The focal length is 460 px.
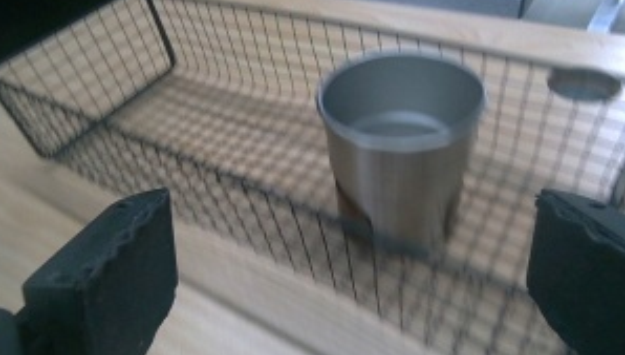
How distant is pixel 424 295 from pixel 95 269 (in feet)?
0.638

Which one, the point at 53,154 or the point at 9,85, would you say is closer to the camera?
the point at 9,85

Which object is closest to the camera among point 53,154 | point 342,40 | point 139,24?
point 53,154

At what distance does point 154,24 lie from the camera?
0.519 m

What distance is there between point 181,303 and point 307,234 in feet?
0.263

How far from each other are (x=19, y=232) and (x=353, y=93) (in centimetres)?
24.2

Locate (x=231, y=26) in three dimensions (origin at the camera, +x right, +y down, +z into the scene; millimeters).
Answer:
(-86, -161, 489)

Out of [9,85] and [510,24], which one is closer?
[9,85]

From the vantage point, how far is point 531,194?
0.269 m

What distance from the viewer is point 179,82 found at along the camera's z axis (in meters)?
0.414

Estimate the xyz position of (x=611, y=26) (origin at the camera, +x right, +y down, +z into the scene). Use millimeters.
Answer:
(1028, -520, 1570)

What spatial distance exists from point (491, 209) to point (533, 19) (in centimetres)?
172.5

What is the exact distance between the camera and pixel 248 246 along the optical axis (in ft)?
0.885

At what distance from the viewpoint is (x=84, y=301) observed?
0.062 m

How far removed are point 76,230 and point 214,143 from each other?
0.366 ft

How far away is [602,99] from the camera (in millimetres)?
328

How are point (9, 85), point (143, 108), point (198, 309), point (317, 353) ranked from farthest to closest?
point (143, 108)
point (9, 85)
point (198, 309)
point (317, 353)

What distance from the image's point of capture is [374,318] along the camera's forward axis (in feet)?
0.743

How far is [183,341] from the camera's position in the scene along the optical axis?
231 mm

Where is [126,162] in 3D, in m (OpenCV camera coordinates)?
(-0.139, -0.011, 0.341)

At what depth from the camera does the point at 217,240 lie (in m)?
0.277

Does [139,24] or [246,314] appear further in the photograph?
[139,24]

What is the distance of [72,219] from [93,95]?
16.0 cm
